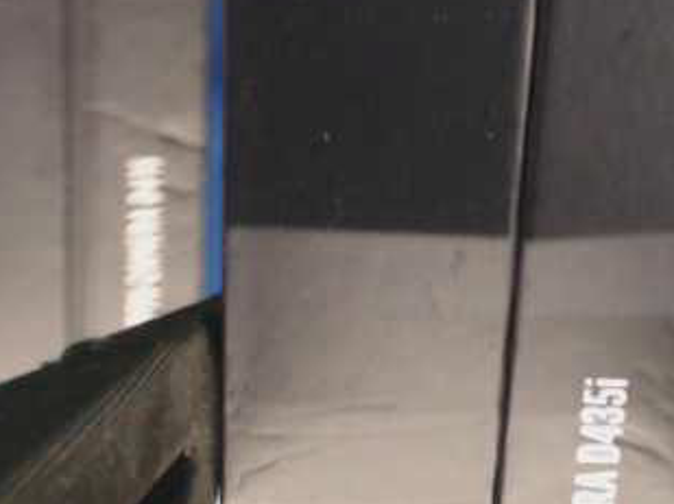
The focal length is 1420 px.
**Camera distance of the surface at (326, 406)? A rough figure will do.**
About 0.15 m

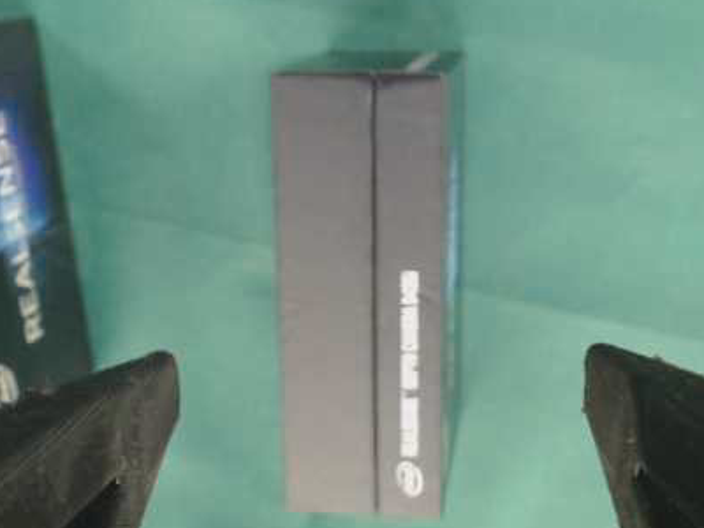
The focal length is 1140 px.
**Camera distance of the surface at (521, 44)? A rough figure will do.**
About 0.41 m

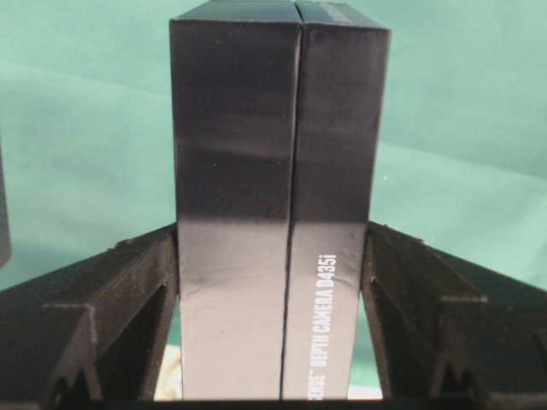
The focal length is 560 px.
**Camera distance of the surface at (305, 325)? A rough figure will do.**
About 0.15 m

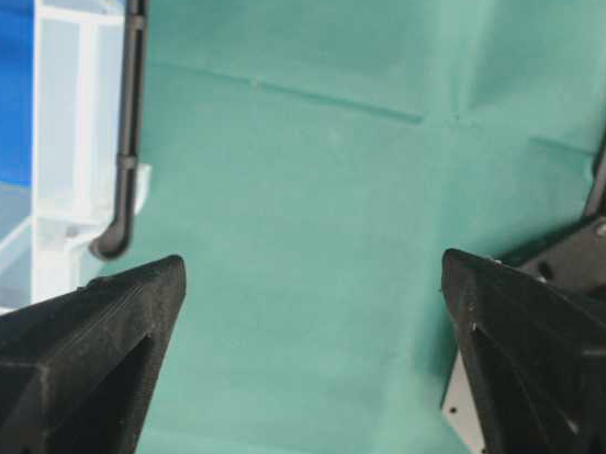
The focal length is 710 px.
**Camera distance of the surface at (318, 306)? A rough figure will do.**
About 0.45 m

